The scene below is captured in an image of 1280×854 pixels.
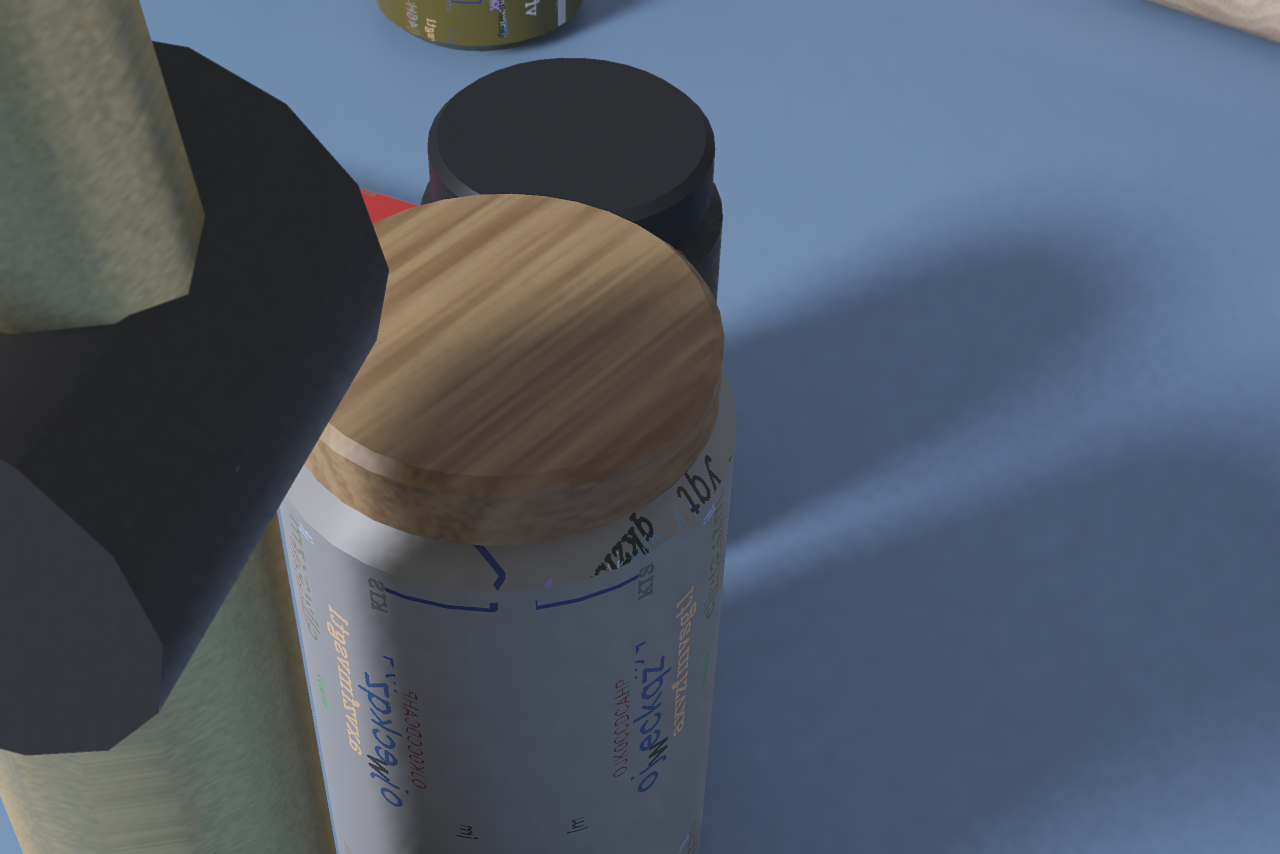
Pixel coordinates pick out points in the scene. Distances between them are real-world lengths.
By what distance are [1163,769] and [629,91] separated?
0.19 m

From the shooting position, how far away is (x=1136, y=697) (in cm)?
42.0

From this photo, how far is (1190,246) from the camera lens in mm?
542

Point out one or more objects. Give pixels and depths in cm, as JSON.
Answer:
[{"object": "jar", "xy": [520, 540], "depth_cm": 26.8}]

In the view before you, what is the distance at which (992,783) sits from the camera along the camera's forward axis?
402mm

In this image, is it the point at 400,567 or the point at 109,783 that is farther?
the point at 400,567

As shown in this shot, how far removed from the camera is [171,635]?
0.574ft

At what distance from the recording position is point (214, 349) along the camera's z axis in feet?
0.60

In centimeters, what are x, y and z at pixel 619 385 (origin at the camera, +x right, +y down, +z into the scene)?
(-0.3, -0.6, 27.5)

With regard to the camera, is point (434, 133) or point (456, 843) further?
point (434, 133)

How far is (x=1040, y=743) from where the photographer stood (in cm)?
41.0

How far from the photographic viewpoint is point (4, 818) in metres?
0.39

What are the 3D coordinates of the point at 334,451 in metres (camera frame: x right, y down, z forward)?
(-0.046, 0.004, 0.267)

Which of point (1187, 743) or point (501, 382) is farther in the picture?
point (1187, 743)

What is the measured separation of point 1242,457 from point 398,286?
0.28 meters

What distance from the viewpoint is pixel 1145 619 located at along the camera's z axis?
1.434 feet

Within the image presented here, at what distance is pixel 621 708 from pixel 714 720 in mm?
114

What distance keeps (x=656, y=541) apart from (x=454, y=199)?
2.86 inches
